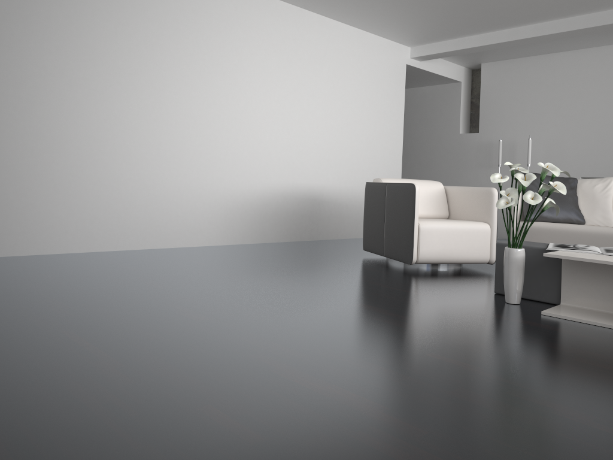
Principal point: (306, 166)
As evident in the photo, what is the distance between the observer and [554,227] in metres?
4.45

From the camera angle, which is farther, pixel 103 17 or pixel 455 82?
pixel 455 82

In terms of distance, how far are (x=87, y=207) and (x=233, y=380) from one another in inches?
115

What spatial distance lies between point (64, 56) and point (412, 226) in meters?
2.92

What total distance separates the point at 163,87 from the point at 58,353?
309 centimetres

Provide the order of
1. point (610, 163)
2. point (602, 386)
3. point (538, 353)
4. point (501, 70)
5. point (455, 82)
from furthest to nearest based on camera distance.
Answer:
1. point (455, 82)
2. point (501, 70)
3. point (610, 163)
4. point (538, 353)
5. point (602, 386)

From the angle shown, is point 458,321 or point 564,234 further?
point 564,234

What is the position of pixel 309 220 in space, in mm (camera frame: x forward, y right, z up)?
(5763, 29, -590)

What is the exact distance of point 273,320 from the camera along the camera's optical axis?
235cm

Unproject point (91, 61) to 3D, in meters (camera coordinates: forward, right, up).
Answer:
(4.13, -1.68, 0.82)

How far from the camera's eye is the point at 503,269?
2.99 meters

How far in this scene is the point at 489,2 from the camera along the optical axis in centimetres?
521

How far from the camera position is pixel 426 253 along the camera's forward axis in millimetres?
3950

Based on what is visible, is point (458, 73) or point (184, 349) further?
point (458, 73)

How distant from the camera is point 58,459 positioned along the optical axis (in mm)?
1126

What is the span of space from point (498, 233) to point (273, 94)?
396 centimetres

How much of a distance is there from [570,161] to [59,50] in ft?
19.6

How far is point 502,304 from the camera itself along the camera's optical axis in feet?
9.58

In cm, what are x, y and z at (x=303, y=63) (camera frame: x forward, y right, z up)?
(568, -4, 111)

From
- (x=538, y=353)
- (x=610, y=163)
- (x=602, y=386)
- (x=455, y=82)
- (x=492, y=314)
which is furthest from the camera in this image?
(x=455, y=82)

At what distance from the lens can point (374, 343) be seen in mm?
2073

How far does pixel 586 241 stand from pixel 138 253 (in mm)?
3610

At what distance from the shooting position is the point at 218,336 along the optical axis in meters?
2.06
